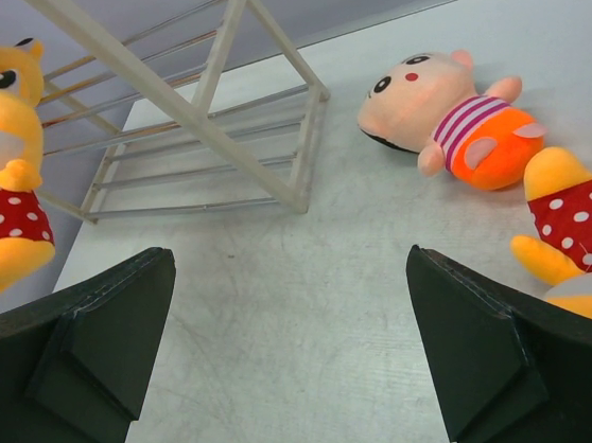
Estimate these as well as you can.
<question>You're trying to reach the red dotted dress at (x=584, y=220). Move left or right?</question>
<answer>right</answer>
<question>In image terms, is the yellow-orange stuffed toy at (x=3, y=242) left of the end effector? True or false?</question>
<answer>true</answer>
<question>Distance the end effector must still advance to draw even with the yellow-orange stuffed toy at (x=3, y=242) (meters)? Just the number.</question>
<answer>0.097</answer>
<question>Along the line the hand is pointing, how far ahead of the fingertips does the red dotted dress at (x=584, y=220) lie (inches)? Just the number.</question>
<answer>3.5</answer>
